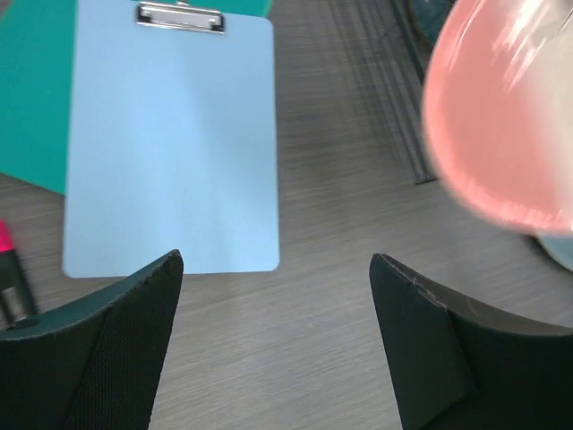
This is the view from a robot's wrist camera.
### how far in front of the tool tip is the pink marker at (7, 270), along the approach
Roughly 9.1 cm ahead of the tips.

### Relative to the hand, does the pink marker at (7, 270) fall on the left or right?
left

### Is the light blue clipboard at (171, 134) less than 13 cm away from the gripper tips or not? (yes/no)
No

